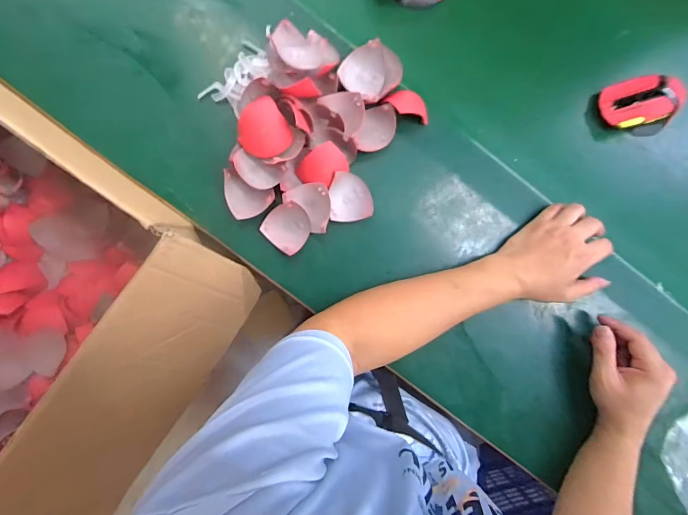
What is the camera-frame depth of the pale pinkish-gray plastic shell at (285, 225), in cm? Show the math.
Edges: (271, 211), (304, 244)
Physical size parallel to the image plane ≈ 5.7 cm
Size in pixels = √((304 - 271)² + (244 - 211)²) = 47 px
Focal length ≈ 360 px
Depth = focal length · physical size / size in pixels = 360 · 5.7 / 47 = 43.7 cm
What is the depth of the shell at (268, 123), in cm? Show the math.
Edges: (246, 105), (277, 156)
Physical size parallel to the image plane ≈ 7.0 cm
Size in pixels = √((277 - 246)² + (156 - 105)²) = 60 px
Depth = focal length · physical size / size in pixels = 360 · 7.0 / 60 = 42.0 cm
